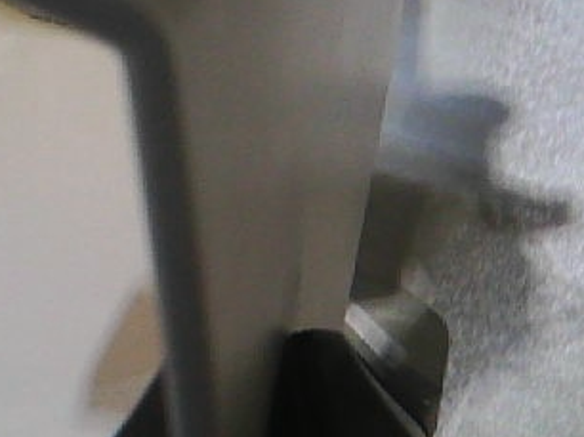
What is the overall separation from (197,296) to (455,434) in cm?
79.3

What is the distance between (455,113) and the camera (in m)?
0.80

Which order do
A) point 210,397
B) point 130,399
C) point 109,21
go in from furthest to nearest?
point 130,399, point 210,397, point 109,21

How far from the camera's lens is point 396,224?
2.704ft

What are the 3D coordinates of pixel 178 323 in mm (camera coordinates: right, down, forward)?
(-9, 8, 74)

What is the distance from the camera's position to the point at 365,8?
151 mm

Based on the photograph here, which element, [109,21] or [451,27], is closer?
[109,21]

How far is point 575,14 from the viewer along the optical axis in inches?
30.13

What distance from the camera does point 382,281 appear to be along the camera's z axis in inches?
32.81

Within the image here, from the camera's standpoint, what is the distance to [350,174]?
0.18 meters

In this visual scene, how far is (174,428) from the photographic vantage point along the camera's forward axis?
0.296 ft

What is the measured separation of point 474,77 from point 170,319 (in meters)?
0.75

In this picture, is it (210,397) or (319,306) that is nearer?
(210,397)

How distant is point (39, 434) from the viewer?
25.3cm

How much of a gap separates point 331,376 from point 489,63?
719 mm

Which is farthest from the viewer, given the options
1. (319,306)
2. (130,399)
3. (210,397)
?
(130,399)

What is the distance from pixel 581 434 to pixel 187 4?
803 millimetres

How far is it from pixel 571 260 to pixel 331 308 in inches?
25.78

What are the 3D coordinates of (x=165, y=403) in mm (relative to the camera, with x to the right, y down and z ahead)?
(-12, 18, 94)

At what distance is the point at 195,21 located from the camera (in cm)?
6.2

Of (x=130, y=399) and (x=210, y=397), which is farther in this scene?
(x=130, y=399)

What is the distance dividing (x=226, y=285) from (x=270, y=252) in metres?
0.02

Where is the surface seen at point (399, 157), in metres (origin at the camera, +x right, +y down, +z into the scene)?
(0.094, -0.053, 0.817)
